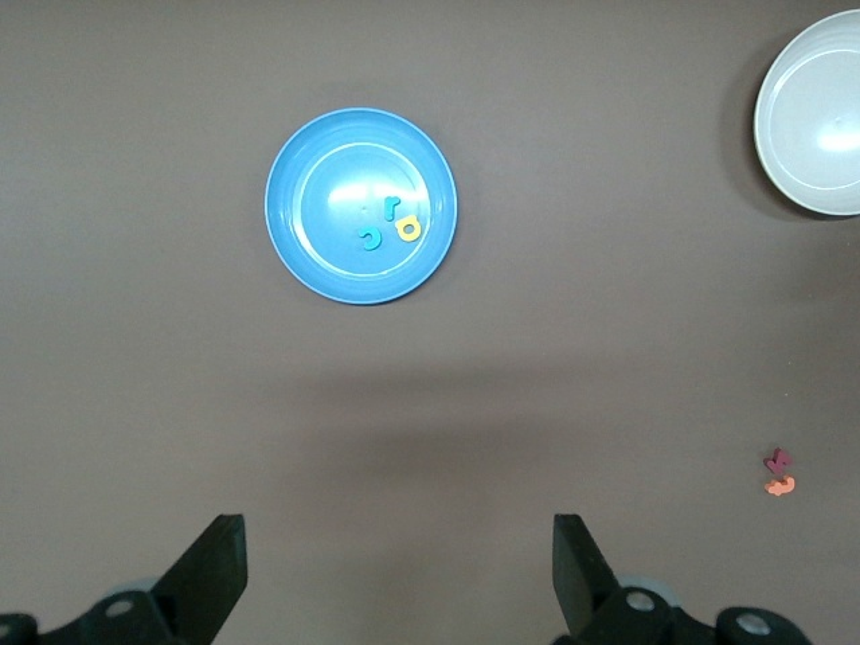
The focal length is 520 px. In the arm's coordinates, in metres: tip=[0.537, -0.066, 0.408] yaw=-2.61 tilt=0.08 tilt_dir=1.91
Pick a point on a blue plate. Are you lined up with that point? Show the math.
Blue plate: pixel (359, 188)
Going straight down, the gripper lands at: (430, 321)
Error right in the image ≈ -0.071 m
Error up in the image ≈ 0.142 m
Image right, in the arm's axes = (cos(yaw), sin(yaw)) = (cos(-2.61), sin(-2.61)) = (-0.862, -0.507)
Image up, in the arm's axes = (-sin(yaw), cos(yaw)) = (0.507, -0.862)
Move = error right · image right + error up · image up = -0.071 · (-0.862, -0.507) + 0.142 · (0.507, -0.862) = (0.133, -0.086) m
New position = tip + move = (0.537, -0.066) + (0.133, -0.086) = (0.670, -0.152) m
Length of the move = √(0.133² + (-0.086)²) = 0.158 m
Lined up (within 0.02 m)? 0.158 ≥ 0.02, so no
